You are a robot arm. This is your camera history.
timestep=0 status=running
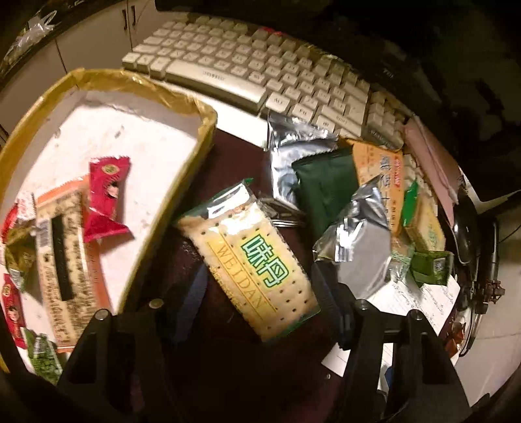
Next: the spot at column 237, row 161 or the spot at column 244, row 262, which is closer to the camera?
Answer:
spot at column 244, row 262
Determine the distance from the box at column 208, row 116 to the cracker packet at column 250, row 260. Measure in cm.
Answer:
9.6
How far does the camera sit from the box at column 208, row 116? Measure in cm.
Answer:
12.0
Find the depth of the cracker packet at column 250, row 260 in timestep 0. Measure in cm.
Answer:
10.9
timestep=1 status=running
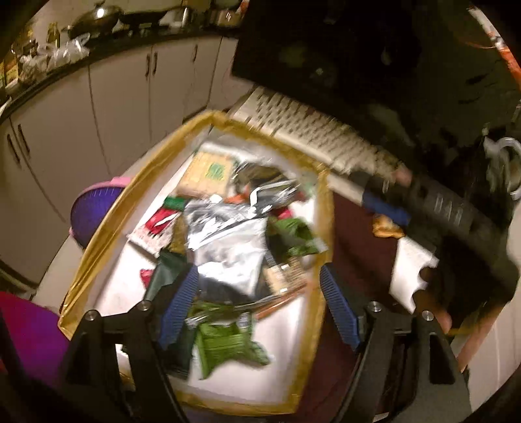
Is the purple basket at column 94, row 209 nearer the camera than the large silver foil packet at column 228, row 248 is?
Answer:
no
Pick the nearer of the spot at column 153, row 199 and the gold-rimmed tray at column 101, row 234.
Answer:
gold-rimmed tray at column 101, row 234
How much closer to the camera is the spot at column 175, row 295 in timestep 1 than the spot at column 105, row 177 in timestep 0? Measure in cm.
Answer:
2.4
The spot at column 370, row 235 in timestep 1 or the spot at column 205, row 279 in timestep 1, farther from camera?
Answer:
spot at column 370, row 235 in timestep 1
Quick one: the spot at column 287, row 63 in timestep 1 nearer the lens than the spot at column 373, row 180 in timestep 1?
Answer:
no
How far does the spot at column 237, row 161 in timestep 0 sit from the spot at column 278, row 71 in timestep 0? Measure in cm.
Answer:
10.5
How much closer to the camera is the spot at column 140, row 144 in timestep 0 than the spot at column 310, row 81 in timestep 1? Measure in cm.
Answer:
17.1
